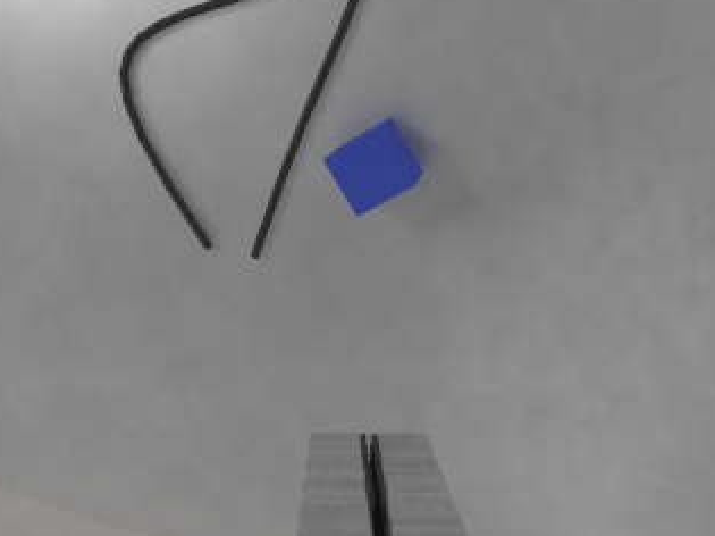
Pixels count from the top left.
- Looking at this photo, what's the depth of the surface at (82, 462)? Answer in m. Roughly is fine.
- around 0.50 m
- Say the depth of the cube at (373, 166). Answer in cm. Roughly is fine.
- around 35 cm
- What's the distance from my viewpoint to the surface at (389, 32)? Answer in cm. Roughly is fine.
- around 36 cm
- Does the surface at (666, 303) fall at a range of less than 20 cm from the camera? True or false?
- false
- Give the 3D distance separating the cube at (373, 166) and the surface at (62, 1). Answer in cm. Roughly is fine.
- around 21 cm
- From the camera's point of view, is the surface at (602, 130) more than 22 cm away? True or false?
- true
